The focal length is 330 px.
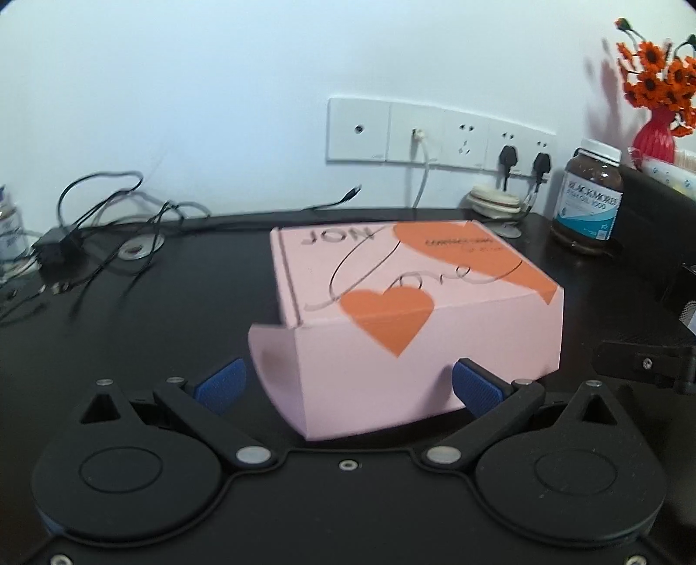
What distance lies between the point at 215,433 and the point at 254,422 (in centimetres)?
10.3

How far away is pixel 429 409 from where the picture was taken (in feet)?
0.506

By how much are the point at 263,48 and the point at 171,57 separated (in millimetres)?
127

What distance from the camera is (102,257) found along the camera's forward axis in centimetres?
29.8

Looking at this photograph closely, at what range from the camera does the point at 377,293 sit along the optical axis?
0.158 m

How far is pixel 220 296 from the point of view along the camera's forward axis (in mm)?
258

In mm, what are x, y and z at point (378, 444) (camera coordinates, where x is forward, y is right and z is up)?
(152, 15, -83)

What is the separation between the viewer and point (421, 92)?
1.317 feet

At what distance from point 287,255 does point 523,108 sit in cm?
50.0

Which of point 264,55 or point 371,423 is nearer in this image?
point 371,423

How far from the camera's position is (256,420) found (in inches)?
6.34

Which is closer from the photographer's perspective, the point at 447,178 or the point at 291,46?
the point at 291,46

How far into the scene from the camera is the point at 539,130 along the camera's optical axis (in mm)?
458

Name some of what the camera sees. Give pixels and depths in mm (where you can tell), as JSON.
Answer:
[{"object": "adapter", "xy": [58, 247]}, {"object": "wall sockets", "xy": [440, 135], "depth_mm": 434}, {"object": "pink cardboard box", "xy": [331, 378], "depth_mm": 140}, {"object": "bottle", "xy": [587, 204], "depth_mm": 344}, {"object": "black desk", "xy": [174, 313], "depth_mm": 232}]

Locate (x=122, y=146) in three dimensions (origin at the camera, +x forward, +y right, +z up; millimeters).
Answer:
(344, -317, 192)

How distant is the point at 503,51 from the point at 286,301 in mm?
529

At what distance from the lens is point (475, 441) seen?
0.209ft
